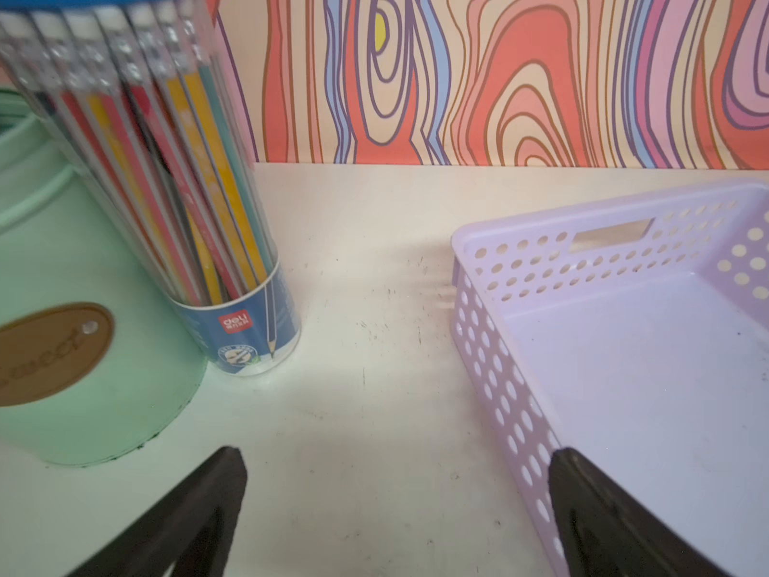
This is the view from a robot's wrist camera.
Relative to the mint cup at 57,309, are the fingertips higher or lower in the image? Lower
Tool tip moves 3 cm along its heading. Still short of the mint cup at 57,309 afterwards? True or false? True
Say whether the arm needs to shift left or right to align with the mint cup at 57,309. Left
